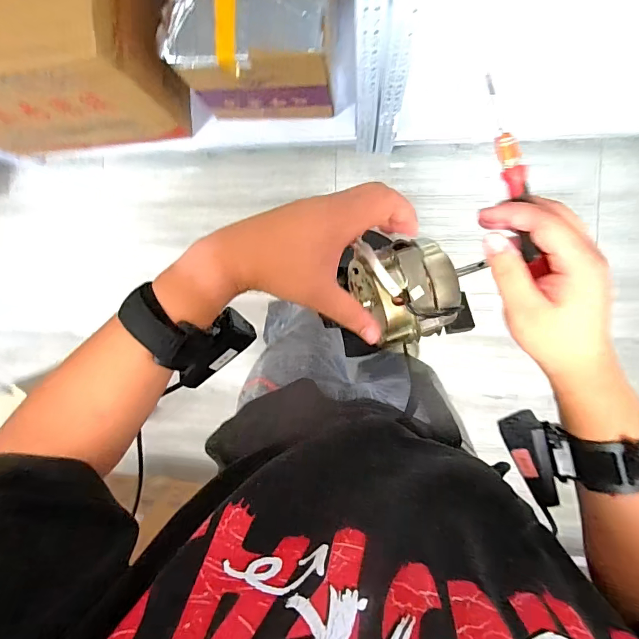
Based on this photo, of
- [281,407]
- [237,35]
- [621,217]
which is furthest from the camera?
[621,217]

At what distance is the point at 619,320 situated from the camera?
173.7 centimetres

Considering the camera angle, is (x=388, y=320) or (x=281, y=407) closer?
(x=388, y=320)

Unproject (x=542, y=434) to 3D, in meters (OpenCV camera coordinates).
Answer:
(0.168, 0.087, 0.321)

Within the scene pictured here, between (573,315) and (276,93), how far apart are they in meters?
1.002

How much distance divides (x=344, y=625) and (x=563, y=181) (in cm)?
140.7

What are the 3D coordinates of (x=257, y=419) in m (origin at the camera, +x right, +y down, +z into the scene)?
(-0.081, 0.128, 0.541)

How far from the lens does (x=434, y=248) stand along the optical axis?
34.7 cm

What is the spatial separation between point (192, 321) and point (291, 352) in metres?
0.368

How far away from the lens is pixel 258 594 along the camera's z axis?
0.222m

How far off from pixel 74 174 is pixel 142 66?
66.1cm

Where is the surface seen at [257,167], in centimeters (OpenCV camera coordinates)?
(-22.0, -53.9, 145.9)

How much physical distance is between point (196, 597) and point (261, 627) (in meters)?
0.039

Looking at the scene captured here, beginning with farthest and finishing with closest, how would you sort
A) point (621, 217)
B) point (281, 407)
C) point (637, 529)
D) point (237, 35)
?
point (621, 217) > point (237, 35) > point (281, 407) > point (637, 529)

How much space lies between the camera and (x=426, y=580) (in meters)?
0.250

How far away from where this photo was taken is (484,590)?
0.249 metres

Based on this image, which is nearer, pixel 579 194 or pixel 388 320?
pixel 388 320

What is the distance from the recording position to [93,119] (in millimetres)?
1066

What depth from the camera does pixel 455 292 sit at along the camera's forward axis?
1.124ft

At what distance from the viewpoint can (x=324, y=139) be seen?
1395 mm

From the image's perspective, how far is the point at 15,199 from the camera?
1.506 metres

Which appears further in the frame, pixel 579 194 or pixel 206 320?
pixel 579 194

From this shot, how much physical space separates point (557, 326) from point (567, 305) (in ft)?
0.050
